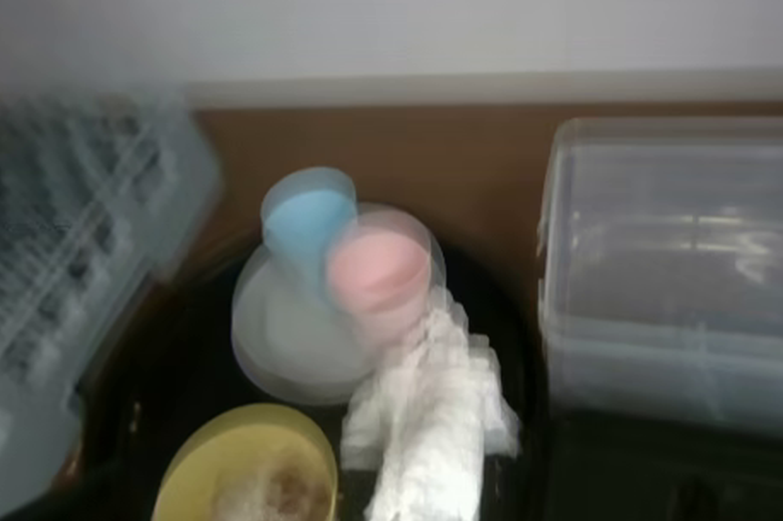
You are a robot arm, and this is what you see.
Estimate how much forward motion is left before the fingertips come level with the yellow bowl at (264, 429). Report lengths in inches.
9.4

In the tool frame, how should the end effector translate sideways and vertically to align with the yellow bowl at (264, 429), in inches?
left by 3.9, down by 7.1

